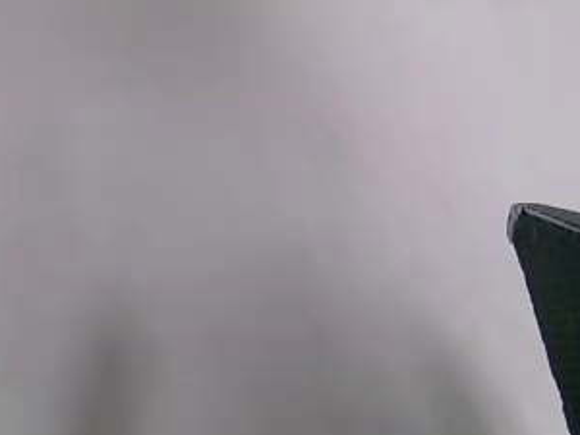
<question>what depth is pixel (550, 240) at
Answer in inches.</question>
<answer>3.9 in</answer>
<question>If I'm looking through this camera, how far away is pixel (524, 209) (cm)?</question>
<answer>10.7 cm</answer>
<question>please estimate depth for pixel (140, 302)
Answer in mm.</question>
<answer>170 mm</answer>
